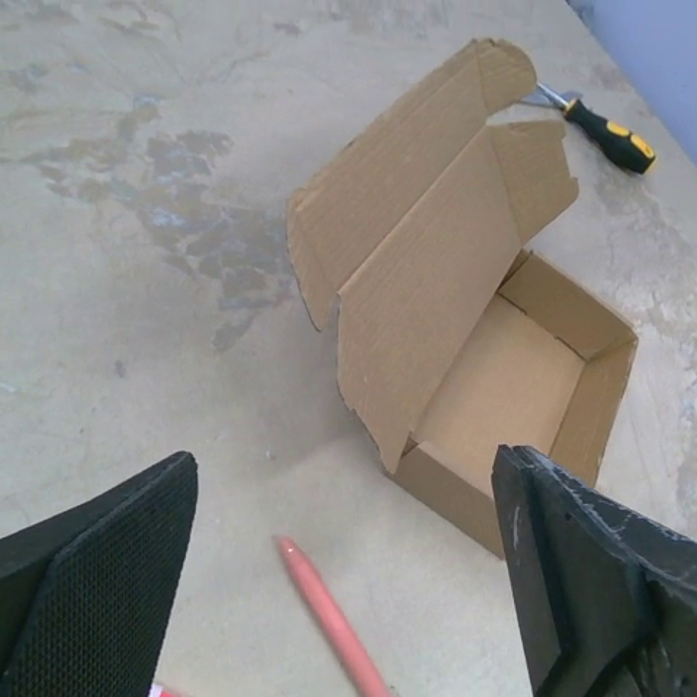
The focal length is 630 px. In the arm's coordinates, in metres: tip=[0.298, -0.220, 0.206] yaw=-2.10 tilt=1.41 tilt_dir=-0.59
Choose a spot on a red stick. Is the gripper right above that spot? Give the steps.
Red stick: at (350, 652)
Spot straight below the gripper: (226, 603)
Offset right in the image ≈ 0.063 m
Offset up in the image ≈ -0.020 m
Image right, in the arm's axes = (cos(yaw), sin(yaw)) = (cos(-2.10), sin(-2.10)) = (-0.505, -0.863)
Image up, in the arm's axes = (-sin(yaw), cos(yaw)) = (0.863, -0.505)
Move = offset right * image right + offset up * image up = 0.063 * (-0.505, -0.863) + (-0.020) * (0.863, -0.505) = (-0.049, -0.044) m
Target = tip + move = (0.298, -0.220) + (-0.049, -0.044) = (0.249, -0.264) m
Length of the move = sqrt((-0.049)^2 + (-0.044)^2) = 0.066 m
Lined up (within 0.02 m)? 0.066 >= 0.02, so no
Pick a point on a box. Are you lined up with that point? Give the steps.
Box: at (484, 352)
Spot straight below the gripper: (226, 603)
Offset right in the image ≈ 0.154 m
Offset up in the image ≈ 0.176 m
Image right, in the arm's axes = (cos(yaw), sin(yaw)) = (cos(-2.10), sin(-2.10)) = (-0.505, -0.863)
Image up, in the arm's axes = (-sin(yaw), cos(yaw)) = (0.863, -0.505)
Move = offset right * image right + offset up * image up = 0.154 * (-0.505, -0.863) + 0.176 * (0.863, -0.505) = (0.074, -0.222) m
Target = tip + move = (0.298, -0.220) + (0.074, -0.222) = (0.372, -0.442) m
Length of the move = sqrt(0.074^2 + (-0.222)^2) = 0.234 m
Lined up (within 0.02 m)? 0.234 >= 0.02, so no
